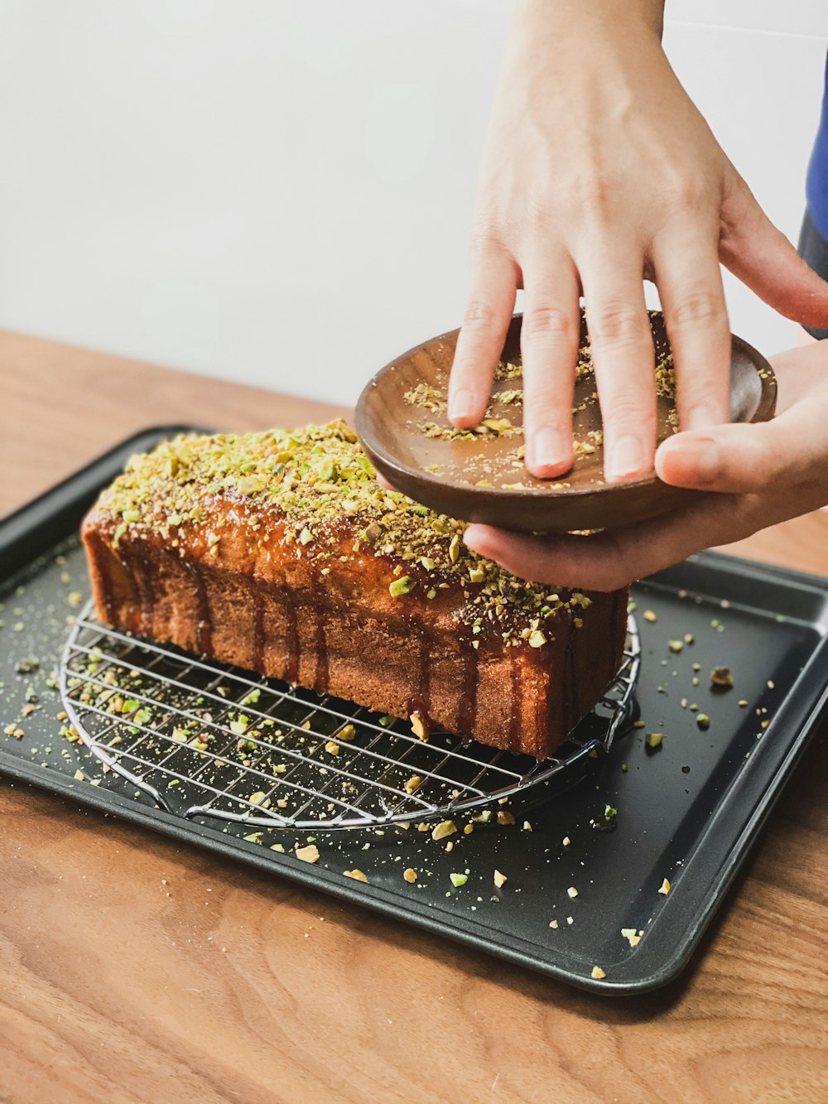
(1) how wide the loaf cake located at 343,590 is?
[A] 0.07 meters
[B] 0.03 meters
Solution: [A] 0.07 meters
